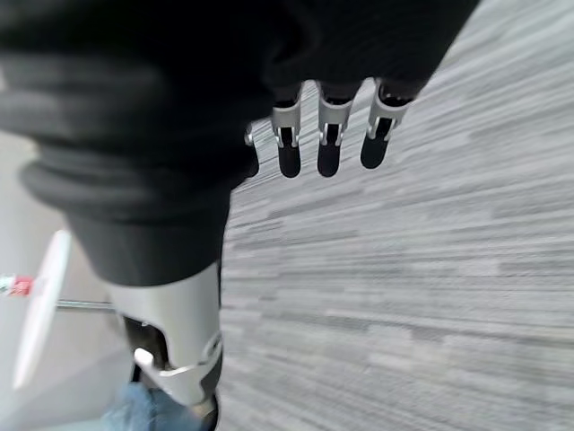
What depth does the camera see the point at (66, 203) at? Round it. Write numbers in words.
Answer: five centimetres
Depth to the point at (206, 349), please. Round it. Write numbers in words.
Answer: seven centimetres
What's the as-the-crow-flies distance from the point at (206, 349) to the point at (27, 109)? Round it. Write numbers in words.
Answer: six centimetres
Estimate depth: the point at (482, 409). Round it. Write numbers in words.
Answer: fifty centimetres
